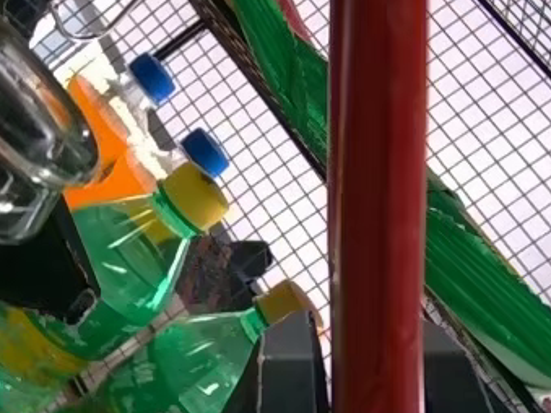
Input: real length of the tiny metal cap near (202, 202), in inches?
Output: I'd say 1.1 in.
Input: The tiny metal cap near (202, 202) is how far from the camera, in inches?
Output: The camera is 10.7 in from the tiny metal cap near (202, 202).
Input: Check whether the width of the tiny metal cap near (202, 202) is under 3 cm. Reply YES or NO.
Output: YES.
